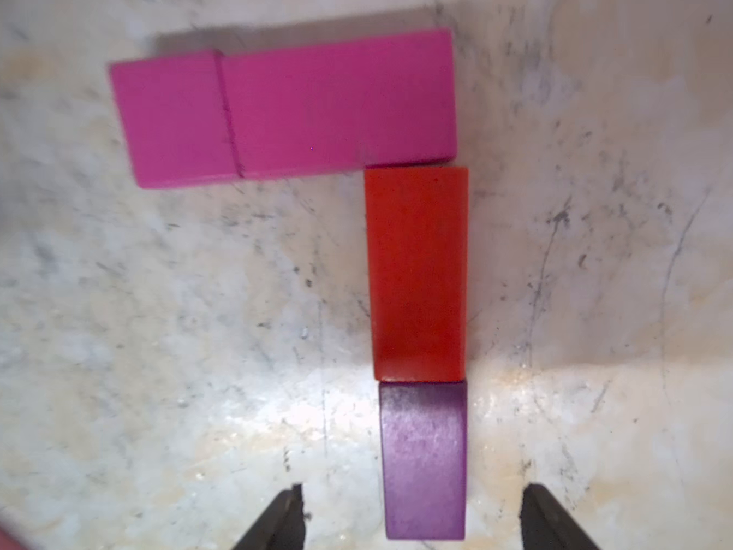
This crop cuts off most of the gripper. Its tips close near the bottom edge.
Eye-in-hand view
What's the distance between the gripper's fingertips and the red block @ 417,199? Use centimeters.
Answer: 8.1 centimeters.
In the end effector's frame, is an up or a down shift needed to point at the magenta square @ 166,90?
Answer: Up.
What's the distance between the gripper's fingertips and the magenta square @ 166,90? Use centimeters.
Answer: 12.5 centimeters.
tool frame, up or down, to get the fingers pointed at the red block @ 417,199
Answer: Up.
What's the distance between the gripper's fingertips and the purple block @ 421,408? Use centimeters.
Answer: 3.4 centimeters.
